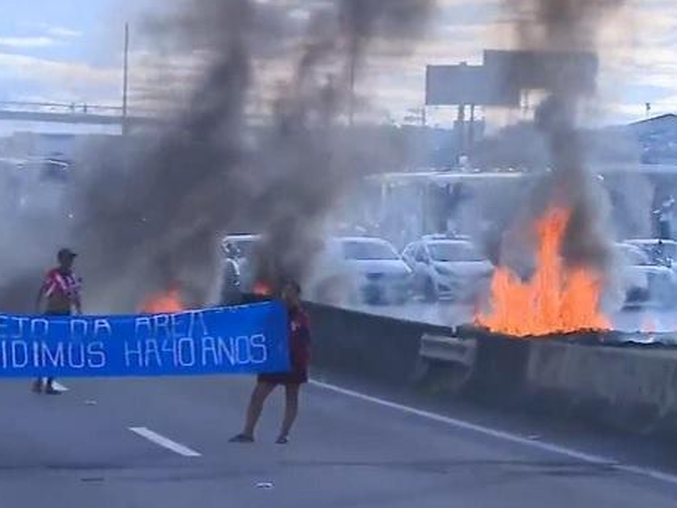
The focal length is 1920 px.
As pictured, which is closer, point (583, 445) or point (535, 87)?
point (583, 445)

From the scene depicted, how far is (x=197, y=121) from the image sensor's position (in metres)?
34.3

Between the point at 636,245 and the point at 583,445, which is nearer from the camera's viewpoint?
the point at 583,445

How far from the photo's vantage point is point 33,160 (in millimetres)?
41735

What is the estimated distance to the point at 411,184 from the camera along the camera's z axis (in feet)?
175

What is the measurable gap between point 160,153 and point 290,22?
3718 mm

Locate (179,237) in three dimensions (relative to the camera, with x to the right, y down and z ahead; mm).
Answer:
(-2876, -306, 34778)

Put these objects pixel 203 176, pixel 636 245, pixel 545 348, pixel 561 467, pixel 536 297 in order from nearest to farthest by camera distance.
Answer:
pixel 561 467 → pixel 545 348 → pixel 536 297 → pixel 203 176 → pixel 636 245

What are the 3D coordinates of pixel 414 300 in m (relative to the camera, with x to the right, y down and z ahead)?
(1.64, 1.00, 41.44)

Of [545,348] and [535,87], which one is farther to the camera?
[535,87]

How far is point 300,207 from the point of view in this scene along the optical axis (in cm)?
3465

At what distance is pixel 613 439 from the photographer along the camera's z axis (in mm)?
17815

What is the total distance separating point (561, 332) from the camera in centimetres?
2286

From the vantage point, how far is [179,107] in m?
34.1

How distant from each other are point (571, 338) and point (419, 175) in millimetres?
28072

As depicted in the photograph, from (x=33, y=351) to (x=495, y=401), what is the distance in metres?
5.11

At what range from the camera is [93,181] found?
35.2m

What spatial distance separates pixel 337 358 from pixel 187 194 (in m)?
8.89

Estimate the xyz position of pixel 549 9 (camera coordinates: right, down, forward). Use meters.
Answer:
(2.60, -3.01, 23.68)

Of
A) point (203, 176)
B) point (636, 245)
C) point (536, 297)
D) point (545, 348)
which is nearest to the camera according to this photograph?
point (545, 348)

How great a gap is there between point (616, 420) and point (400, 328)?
6335mm

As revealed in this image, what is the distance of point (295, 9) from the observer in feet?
106

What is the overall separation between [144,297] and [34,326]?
14.6m
